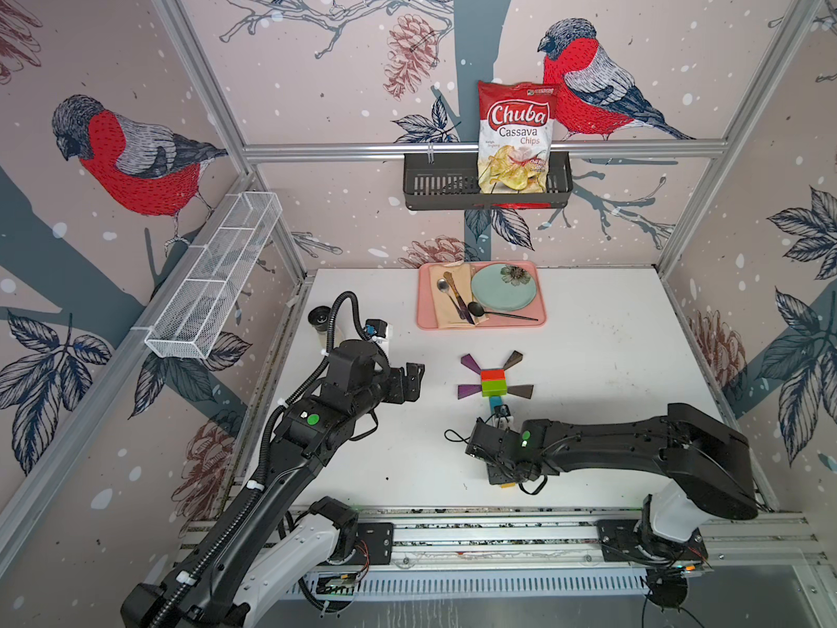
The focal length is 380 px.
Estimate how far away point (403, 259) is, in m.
1.249
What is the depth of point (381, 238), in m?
1.191
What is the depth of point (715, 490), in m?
0.432
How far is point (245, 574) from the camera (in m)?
0.424
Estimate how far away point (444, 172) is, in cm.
96.0
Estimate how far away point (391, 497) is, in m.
0.830
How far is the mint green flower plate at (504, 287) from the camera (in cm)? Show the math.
Actual size ≈ 19.6 cm
Edges: (472, 287), (535, 287)
Apparent size = 535 - 472 = 63 px
Distance = focal length * actual size / apparent size = 380 * 19.6 / 63 = 118.2 cm
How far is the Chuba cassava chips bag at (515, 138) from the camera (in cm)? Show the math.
Actual size ≈ 16.6 cm
Edges: (478, 138), (552, 138)
Apparent size = 552 - 478 = 74 px
Distance = focal length * actual size / apparent size = 380 * 16.6 / 74 = 85.2 cm
